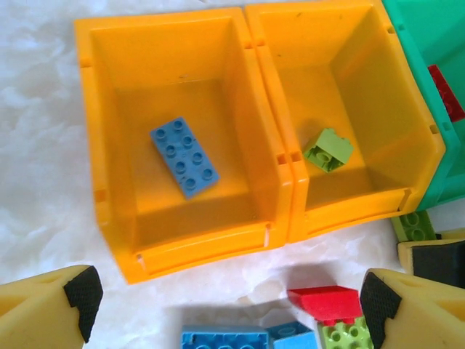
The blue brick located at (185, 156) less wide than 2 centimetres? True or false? False
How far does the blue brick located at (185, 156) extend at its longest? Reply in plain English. Physically, the blue brick located at (185, 156) is about 6.5 centimetres in length.
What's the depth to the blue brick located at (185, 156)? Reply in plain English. Looking through the camera, the blue brick located at (185, 156) is about 23.8 centimetres away.
